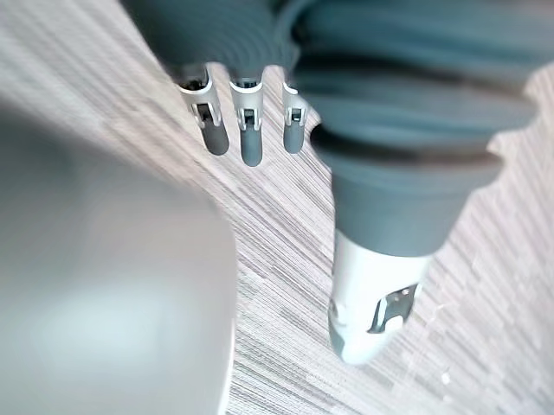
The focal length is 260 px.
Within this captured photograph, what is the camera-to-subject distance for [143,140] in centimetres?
49.7

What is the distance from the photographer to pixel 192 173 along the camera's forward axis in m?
0.544

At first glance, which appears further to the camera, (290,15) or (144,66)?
(144,66)

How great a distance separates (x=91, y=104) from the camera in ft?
1.500

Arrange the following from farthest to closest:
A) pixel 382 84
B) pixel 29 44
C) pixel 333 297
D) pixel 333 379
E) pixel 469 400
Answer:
pixel 469 400
pixel 333 379
pixel 29 44
pixel 333 297
pixel 382 84

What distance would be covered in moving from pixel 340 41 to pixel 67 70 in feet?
1.921

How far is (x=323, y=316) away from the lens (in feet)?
2.338

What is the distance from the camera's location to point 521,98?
53 millimetres

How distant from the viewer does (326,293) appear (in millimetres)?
723

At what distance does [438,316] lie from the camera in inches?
39.77

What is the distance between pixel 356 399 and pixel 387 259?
0.878 metres

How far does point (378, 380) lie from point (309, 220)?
1.818 feet

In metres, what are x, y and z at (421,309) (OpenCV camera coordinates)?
(0.497, 0.340, 0.954)

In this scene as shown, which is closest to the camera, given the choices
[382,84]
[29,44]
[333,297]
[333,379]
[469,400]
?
[382,84]

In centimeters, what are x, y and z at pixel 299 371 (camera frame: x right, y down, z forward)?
(3.9, 39.4, 66.3)

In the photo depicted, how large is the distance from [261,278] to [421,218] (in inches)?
23.02

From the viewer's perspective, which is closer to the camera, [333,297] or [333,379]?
[333,297]

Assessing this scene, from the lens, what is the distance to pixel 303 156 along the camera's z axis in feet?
2.315

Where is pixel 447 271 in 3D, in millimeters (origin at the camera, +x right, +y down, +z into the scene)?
(663, 227, 1070)

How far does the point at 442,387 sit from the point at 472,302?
39.4 cm

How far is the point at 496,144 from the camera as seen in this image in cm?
142.9

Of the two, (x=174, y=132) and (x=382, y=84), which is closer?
(x=382, y=84)
